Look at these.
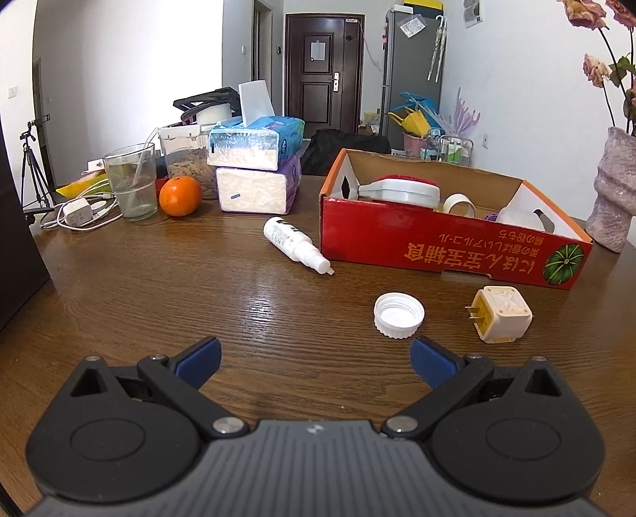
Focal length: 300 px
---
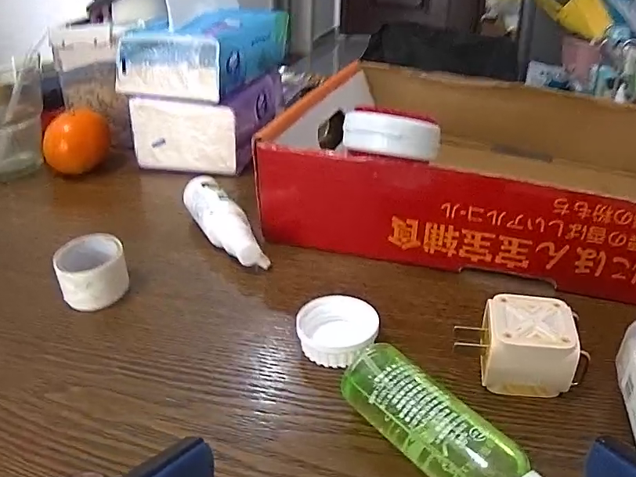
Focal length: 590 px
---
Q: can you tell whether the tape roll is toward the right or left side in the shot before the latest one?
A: Right
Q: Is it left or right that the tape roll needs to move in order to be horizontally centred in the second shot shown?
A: Right
